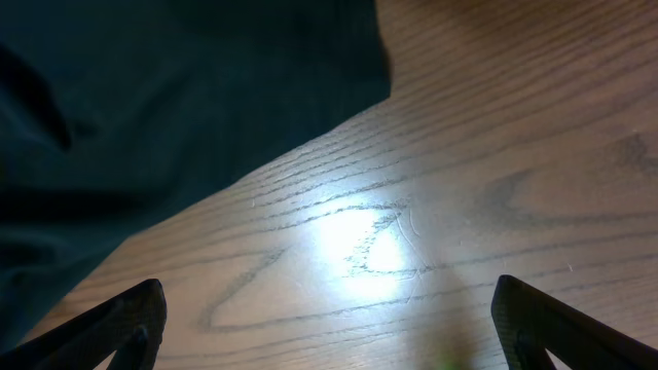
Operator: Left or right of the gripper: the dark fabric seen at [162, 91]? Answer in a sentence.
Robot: For alignment with the dark fabric seen at [162, 91], the direction of travel is left.
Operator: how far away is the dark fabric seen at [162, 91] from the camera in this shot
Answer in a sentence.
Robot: Relative to the camera, the dark fabric seen at [162, 91] sits at a depth of 19.8 centimeters.
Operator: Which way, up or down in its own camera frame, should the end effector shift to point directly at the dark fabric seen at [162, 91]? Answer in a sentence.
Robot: To point straight at the dark fabric seen at [162, 91], the robot's hand shifts in its camera picture up.
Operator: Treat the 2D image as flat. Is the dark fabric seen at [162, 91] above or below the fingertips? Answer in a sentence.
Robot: In the 2D image, the dark fabric seen at [162, 91] is above the fingertips.
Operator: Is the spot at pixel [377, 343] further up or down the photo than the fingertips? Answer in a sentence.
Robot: The spot at pixel [377, 343] is further down in the photo.
